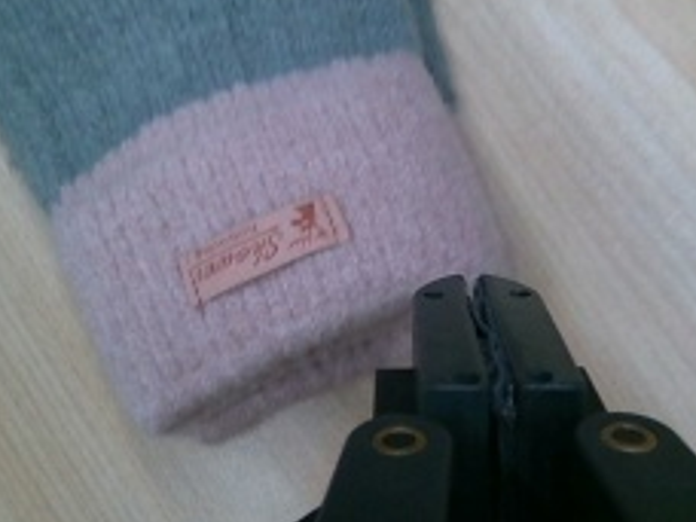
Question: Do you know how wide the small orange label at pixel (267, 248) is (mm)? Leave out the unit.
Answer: 10

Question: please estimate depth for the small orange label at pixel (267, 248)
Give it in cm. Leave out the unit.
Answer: 12.1

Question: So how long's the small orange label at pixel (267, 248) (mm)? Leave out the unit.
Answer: 32

